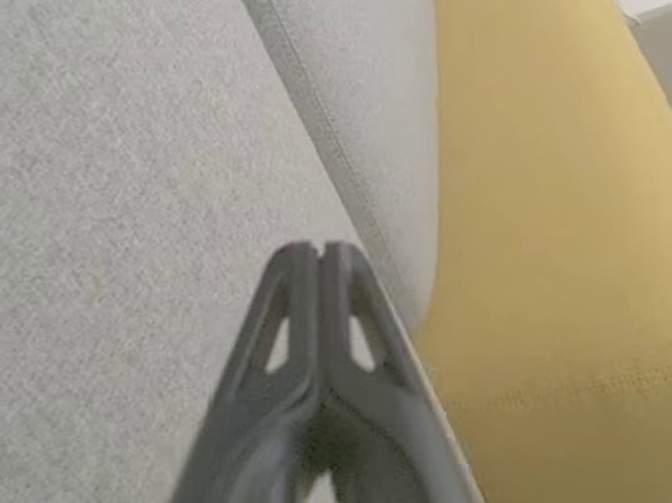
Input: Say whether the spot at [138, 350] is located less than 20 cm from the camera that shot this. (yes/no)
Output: no
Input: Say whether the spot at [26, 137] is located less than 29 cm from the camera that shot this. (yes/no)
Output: yes
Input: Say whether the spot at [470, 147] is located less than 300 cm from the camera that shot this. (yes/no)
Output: yes
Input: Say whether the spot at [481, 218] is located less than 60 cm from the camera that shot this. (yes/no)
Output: no
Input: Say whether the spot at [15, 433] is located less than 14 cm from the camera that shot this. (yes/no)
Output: no
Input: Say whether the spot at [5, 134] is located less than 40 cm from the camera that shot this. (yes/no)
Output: yes
